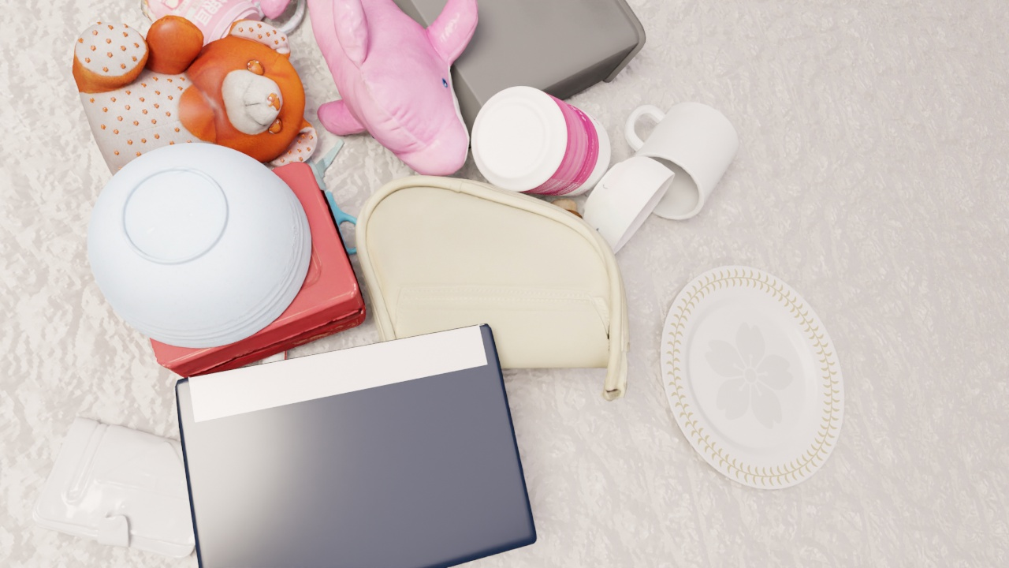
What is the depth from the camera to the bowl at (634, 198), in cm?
73.2
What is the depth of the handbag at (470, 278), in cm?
63.7
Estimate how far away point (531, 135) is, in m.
0.63
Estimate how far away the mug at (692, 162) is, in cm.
78.0
